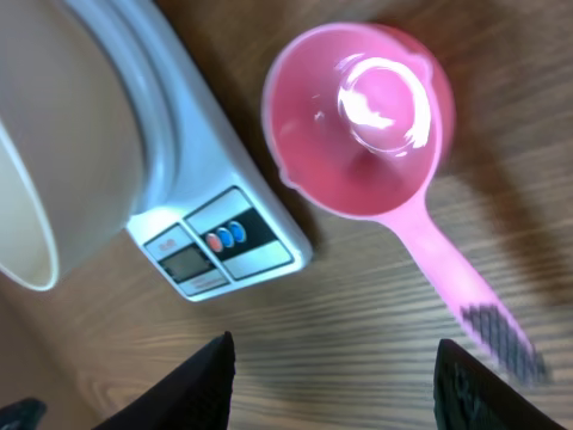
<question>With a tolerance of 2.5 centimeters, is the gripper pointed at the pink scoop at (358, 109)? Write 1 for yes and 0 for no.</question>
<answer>0</answer>
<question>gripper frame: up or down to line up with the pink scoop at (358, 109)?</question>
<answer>up</answer>
